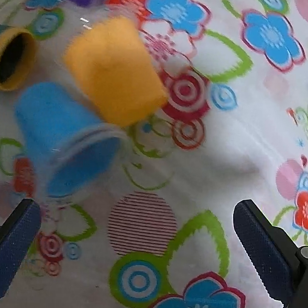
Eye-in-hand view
The orange cup at (x=115, y=71) lies at roughly 16.4 centimetres from the camera.
The span of the orange cup at (x=115, y=71) from edge to edge is 6.3 centimetres.
